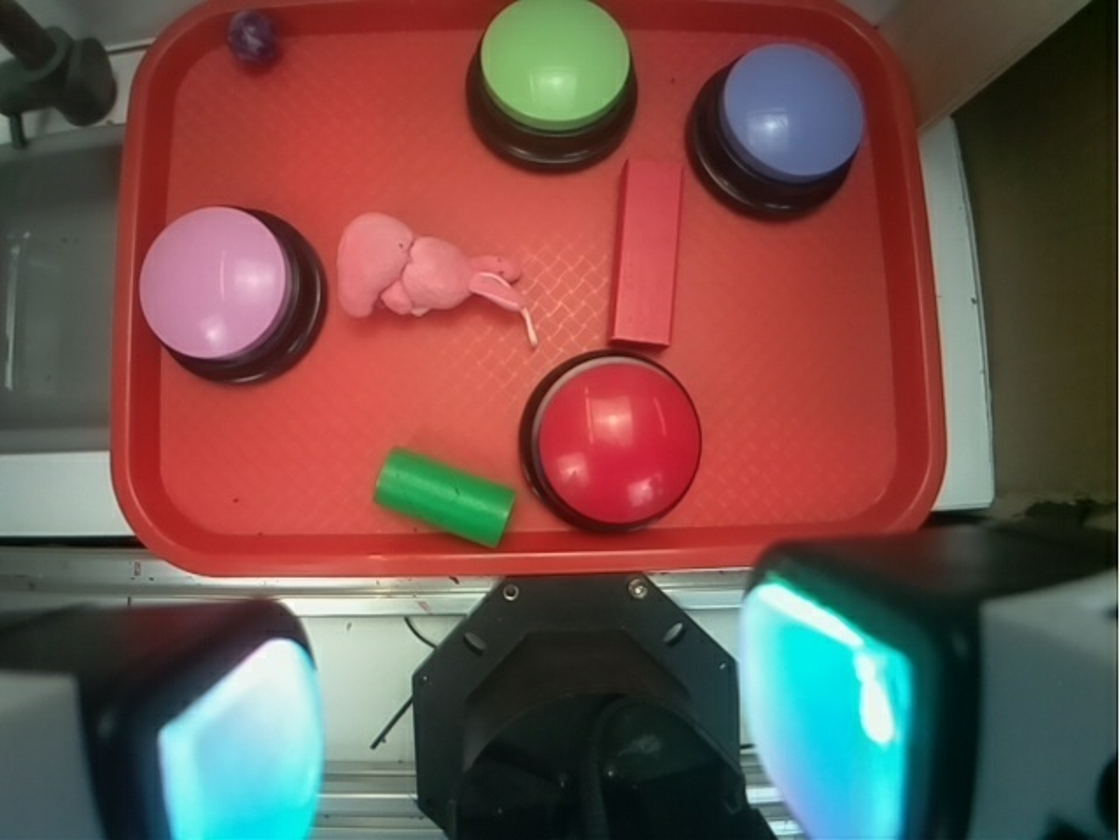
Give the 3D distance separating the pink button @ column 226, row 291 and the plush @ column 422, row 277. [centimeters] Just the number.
8.9
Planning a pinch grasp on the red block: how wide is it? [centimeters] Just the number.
2.8
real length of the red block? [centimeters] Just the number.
9.3
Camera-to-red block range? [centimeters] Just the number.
27.6
